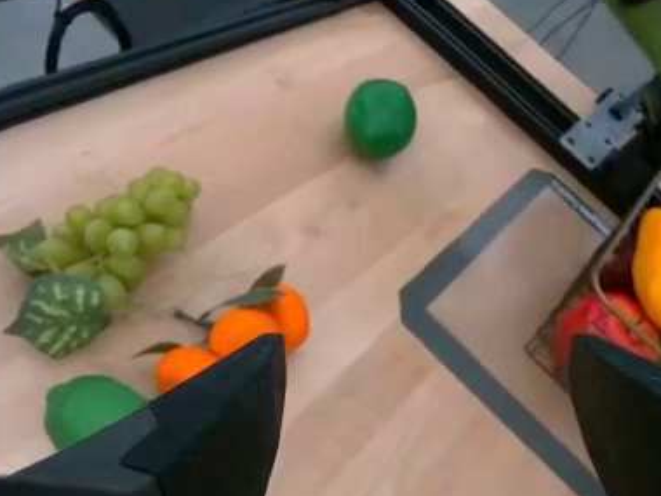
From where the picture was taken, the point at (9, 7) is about 1.658 m away.
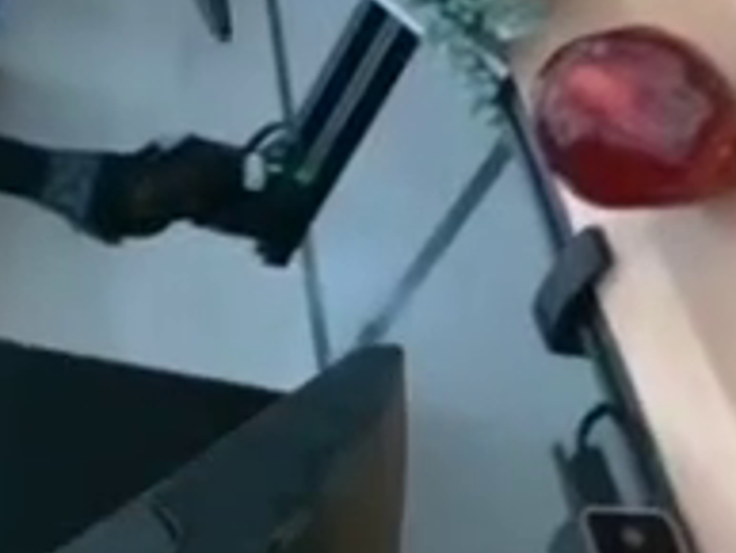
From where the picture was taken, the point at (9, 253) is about 4.872 m away.
